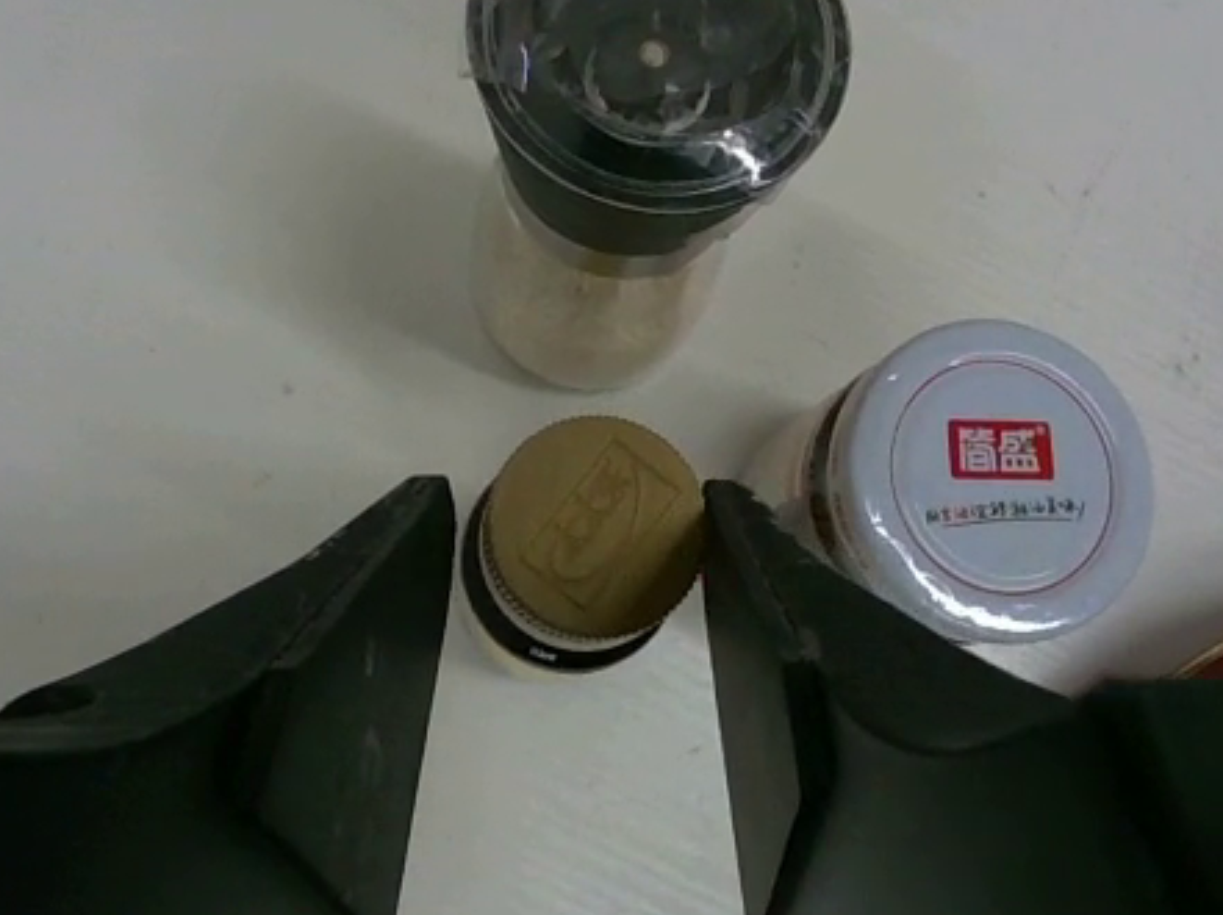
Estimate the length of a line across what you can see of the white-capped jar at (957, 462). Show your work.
Physical size ~ 6.1 cm
Edge pixels: (867, 372), (1102, 607)
Size in the image = sqrt((1102 - 867)**2 + (607 - 372)**2) = 332 px
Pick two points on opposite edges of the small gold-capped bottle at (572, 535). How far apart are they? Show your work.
Physical size ~ 2.8 cm
Edge pixels: (498, 474), (667, 614)
Size in the image = sqrt((667 - 498)**2 + (614 - 474)**2) = 219 px
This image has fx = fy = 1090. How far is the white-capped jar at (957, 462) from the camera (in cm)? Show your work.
Depth = focal length * physical size / size in the image = 1090 * 6.1 / 332 = 20.0 cm
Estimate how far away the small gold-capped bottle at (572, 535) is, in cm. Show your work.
Depth = focal length * physical size / size in the image = 1090 * 2.8 / 219 = 13.9 cm
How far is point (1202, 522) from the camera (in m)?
0.305
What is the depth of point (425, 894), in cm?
25.9
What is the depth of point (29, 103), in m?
0.293
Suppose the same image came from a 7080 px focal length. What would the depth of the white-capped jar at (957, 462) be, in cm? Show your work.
Depth = focal length * physical size / size in the image = 7080 * 6.1 / 332 = 130.1 cm
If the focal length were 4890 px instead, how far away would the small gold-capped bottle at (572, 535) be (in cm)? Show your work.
Depth = focal length * physical size / size in the image = 4890 * 2.8 / 219 = 62.5 cm
